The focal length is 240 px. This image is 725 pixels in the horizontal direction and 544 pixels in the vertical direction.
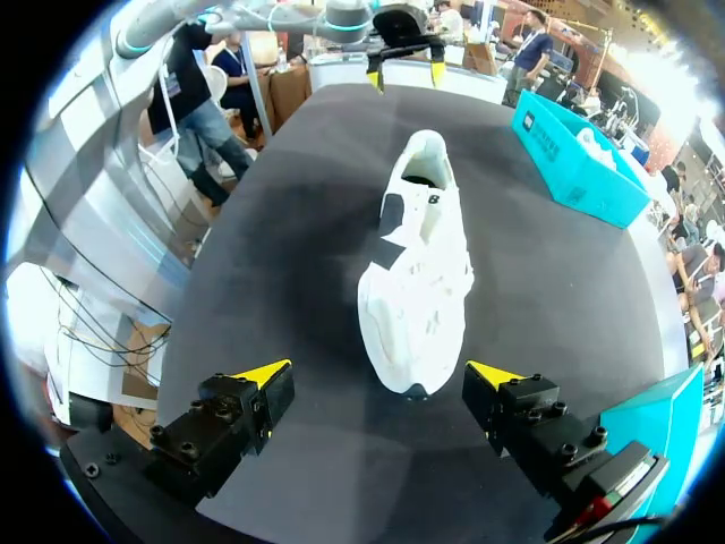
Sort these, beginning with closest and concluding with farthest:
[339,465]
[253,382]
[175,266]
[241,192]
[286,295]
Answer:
[253,382]
[339,465]
[286,295]
[241,192]
[175,266]

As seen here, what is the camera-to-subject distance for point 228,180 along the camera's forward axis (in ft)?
4.725

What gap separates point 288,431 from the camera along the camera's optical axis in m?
0.205

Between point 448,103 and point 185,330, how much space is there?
0.868 m

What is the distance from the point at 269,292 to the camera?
0.280 metres

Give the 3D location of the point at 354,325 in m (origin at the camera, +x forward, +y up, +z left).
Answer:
(0.264, -0.053, 0.028)

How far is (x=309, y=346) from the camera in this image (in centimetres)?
25.1

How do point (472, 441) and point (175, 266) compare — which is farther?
point (175, 266)

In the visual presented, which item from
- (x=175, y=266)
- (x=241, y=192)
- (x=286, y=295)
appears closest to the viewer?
(x=286, y=295)

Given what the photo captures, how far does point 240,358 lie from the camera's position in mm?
239

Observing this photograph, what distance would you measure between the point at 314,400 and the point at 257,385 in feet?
0.582

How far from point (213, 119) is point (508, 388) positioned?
4.700 ft

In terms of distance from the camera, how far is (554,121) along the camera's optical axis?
0.331m

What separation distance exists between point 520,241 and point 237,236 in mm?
446

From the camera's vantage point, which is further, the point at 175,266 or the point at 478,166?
the point at 175,266

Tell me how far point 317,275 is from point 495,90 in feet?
4.911

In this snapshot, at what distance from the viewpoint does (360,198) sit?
0.356 meters

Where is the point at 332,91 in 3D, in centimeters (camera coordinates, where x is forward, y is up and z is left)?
(62.2, 64.5, 15.9)

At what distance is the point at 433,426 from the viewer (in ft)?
0.697

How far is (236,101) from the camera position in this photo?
137.1 cm

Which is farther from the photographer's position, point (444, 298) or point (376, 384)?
point (376, 384)

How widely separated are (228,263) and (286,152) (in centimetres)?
27.7

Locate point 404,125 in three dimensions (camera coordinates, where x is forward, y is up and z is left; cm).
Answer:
(48.4, 36.8, -6.3)
